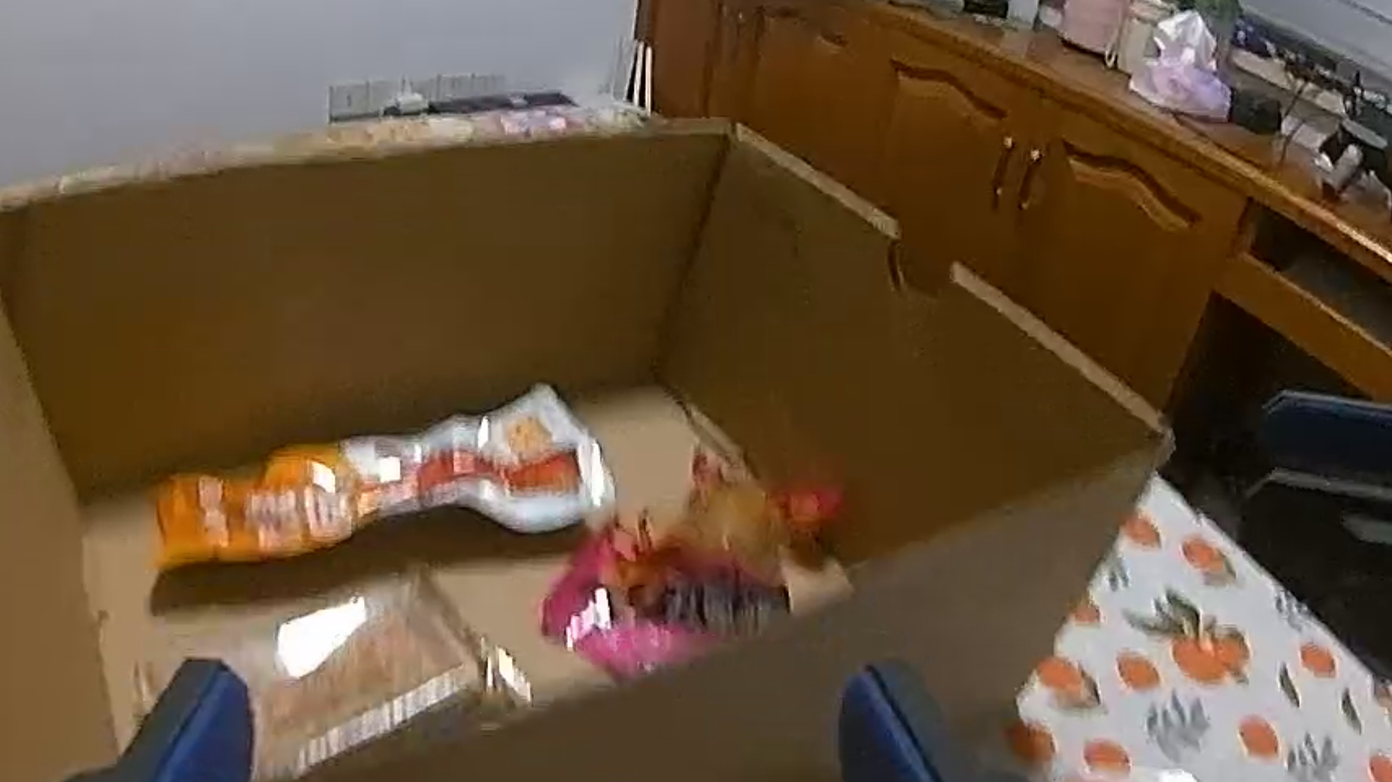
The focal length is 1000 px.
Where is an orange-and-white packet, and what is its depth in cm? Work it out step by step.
Pixel: (382, 483)
Opposite edges: (155, 525), (601, 451)
Apparent span = √((601 - 155)² + (525 - 451)²) = 452 px
True span ≈ 17.0 cm
Distance = focal length × true span / apparent span = 1000 × 17.0 / 452 = 37.6 cm
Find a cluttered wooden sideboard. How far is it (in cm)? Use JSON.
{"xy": [1049, 182], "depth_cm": 140.3}
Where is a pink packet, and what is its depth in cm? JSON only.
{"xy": [659, 589], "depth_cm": 34.0}
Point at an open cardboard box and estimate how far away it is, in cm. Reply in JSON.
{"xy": [317, 296], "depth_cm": 36.7}
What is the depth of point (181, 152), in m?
2.016
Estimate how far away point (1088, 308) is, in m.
1.393
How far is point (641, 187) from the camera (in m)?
0.406
